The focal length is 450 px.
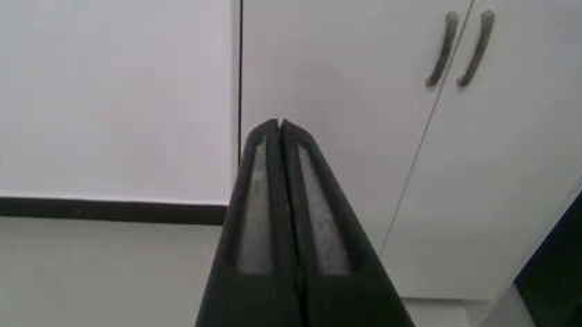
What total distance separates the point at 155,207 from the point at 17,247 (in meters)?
0.310

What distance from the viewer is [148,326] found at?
0.852m

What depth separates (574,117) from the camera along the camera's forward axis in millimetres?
557

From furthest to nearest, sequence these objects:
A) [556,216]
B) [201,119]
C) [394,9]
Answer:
[201,119], [556,216], [394,9]

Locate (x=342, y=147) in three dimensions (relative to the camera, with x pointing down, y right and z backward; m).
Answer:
(-0.019, 0.061, -0.566)

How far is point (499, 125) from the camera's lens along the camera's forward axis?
55.9 cm

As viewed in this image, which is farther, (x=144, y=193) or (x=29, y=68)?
(x=144, y=193)

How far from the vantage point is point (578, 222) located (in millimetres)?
825

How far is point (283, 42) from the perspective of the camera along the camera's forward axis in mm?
456

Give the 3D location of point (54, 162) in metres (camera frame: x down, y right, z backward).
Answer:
(-0.001, -0.483, -0.883)

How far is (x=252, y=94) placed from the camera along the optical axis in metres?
0.495

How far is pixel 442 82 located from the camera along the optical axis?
51.2cm

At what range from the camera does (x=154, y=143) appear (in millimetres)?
864

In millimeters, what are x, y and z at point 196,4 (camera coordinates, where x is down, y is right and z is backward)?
(-242, -146, -682)

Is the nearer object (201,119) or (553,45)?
(553,45)

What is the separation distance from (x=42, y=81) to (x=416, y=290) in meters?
0.747

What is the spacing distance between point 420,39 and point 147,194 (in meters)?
0.685

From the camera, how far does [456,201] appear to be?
648mm

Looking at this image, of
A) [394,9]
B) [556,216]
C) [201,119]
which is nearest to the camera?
[394,9]

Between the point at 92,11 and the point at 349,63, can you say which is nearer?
the point at 349,63

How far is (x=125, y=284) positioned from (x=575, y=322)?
0.881 meters

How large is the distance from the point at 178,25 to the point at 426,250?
0.521 m

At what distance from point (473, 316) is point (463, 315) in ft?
0.100
